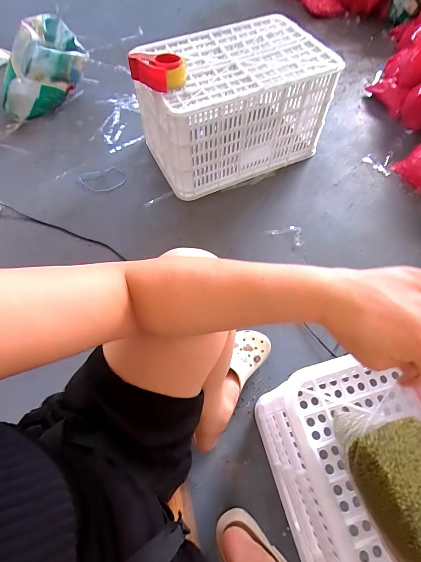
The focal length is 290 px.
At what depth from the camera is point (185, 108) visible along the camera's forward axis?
2.676 feet

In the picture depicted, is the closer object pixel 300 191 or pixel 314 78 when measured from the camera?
pixel 314 78

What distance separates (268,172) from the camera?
3.711ft

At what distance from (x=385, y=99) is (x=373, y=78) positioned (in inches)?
9.55

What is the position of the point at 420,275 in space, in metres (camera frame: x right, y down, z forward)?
(0.193, -0.005, 0.270)

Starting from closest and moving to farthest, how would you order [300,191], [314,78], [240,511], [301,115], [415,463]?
[415,463] < [240,511] < [314,78] < [301,115] < [300,191]

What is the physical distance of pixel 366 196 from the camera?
106.4cm

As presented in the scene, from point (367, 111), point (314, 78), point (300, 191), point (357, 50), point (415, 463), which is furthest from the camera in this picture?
point (357, 50)

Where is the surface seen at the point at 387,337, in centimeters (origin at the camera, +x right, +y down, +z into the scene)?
(14.4, 4.6, 23.9)

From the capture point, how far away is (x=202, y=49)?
97.8cm

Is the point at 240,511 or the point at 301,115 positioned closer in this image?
the point at 240,511

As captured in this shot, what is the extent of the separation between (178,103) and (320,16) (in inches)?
63.51

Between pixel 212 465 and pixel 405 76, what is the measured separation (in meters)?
1.601

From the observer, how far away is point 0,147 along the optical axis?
1216mm

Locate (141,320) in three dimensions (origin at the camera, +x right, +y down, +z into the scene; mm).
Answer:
(-72, 42, 309)

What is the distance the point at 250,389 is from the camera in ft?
2.488

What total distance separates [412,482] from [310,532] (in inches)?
13.30

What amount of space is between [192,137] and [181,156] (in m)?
0.074

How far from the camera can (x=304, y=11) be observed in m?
1.685

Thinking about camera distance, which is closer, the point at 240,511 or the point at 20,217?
the point at 240,511

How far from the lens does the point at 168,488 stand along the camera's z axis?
0.433 metres

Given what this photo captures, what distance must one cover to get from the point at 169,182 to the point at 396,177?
2.788 ft

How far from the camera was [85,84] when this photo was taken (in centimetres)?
147.2
